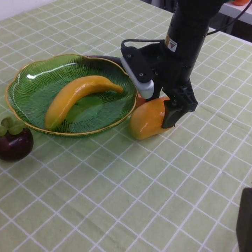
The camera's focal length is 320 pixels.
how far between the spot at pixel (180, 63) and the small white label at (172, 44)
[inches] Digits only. 1.2
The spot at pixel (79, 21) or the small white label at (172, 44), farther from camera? spot at pixel (79, 21)
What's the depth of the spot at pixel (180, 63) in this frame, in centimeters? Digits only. 47.3
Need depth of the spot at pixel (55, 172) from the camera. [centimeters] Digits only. 49.5
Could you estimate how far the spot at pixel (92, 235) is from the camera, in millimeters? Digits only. 424
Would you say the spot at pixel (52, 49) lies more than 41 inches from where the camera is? no
